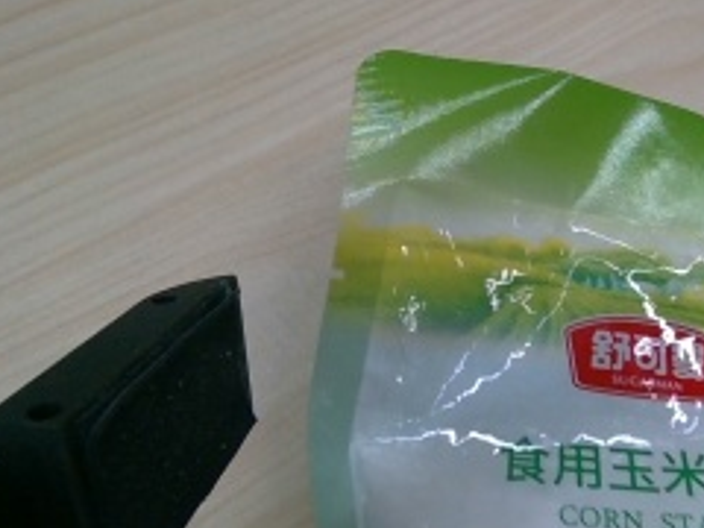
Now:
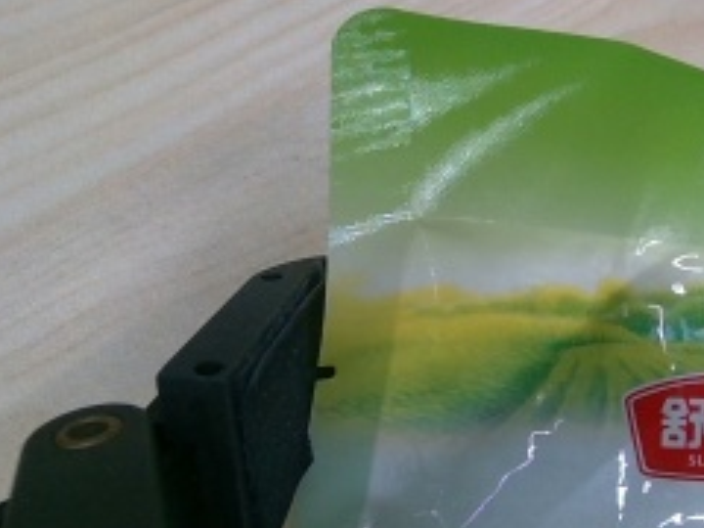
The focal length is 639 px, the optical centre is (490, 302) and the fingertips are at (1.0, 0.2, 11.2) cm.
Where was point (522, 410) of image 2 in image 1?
[481, 327]
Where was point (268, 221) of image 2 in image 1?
[321, 206]
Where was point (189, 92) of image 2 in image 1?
[279, 117]
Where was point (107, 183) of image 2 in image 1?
[218, 176]
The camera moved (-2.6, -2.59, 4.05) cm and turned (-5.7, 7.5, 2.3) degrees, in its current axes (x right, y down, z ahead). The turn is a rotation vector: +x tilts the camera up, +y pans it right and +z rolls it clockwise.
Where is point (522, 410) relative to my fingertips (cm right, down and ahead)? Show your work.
Match in image 1: (481, 327)
Lens distortion: small
Corrected for the turn = (481, 327) rotated by (5.7, -7.5, -2.3) degrees = (396, 265)
Shift in y = 265 - 410 = -145 px
Pixels from centre = 265 - 302 = -37 px
Depth = (focal length * move down - pixels from centre * move ahead) / shift = (639 * (-2.59) - (-37) * 4.05) / (-145) = (-1655.01 - (-149.85)) / (-145) = -1505.16 / (-145) = 10.4 cm
Right of the camera = (x - centre x) * depth / focal length = (522 - 490) * 10.4 / 639 = 0.5 cm
Down from the camera = (y - centre y) * depth / focal length = (410 - 302) * 10.4 / 639 = 1.8 cm
From the fingertips = (right, down, depth) - fingertips = (0.5, 1.8, 10.4) - (1.0, 0.2, 11.2) = (-0.5, 1.6, -0.8) cm
Between the fingers? maybe
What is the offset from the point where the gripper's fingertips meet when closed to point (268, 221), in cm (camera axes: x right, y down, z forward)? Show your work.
Match in image 1: (321, 206)
Lens distortion: small
Corrected for the turn = (321, 206) rotated by (5.7, -7.5, -2.3) degrees = (218, 143)
Shift in y = 143 - 221 = -78 px
Pixels from centre = 143 - 302 = -159 px
Depth = (focal length * move down - pixels from centre * move ahead) / shift = (639 * (-2.59) - (-159) * 4.05) / (-78) = (-1655.01 - (-643.95)) / (-78) = -1011.06 / (-78) = 13.0 cm
Right of the camera = (x - centre x) * depth / focal length = (268 - 490) * 13.0 / 639 = -4.5 cm
Down from the camera = (y - centre y) * depth / focal length = (221 - 302) * 13.0 / 639 = -1.6 cm
From the fingertips = (right, down, depth) - fingertips = (-4.5, -1.6, 13.0) - (1.0, 0.2, 11.2) = (-5.5, -1.8, 1.8) cm
Between the fingers? no
